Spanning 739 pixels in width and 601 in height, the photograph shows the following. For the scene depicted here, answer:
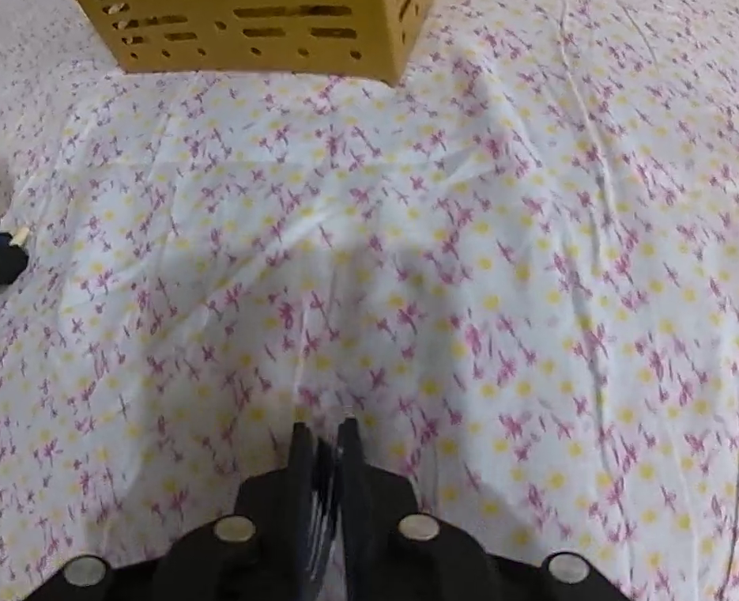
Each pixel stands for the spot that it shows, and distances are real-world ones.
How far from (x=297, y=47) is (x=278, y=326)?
11.5cm

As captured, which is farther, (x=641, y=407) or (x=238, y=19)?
(x=238, y=19)

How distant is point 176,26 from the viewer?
0.178 m

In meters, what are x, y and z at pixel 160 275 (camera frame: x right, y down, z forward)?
(-0.072, -0.009, 0.158)

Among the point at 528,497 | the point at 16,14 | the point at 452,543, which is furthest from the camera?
the point at 16,14

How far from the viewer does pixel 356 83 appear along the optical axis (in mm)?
182

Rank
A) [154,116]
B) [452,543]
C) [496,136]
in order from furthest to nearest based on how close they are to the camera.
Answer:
[154,116]
[496,136]
[452,543]

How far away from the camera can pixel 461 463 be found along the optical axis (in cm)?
12.2

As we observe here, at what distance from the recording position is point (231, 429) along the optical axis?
134 millimetres

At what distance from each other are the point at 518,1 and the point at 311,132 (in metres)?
0.124

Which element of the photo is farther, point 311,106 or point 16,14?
point 16,14

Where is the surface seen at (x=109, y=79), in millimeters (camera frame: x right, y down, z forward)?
(-135, -119, 213)

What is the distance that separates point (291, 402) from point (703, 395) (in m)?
0.122

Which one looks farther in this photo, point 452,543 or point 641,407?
point 641,407

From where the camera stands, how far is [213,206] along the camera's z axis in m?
0.166

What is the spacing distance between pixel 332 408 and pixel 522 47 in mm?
162

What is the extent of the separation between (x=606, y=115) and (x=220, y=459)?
17.7 cm

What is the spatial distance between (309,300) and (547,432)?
0.079 metres

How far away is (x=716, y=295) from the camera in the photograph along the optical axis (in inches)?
4.95

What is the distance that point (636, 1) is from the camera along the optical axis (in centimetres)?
18.3

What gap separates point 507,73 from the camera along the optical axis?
0.566 feet

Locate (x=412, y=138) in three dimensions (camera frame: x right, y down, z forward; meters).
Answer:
(0.016, -0.057, 0.166)

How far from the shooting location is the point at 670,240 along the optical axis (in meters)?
0.135
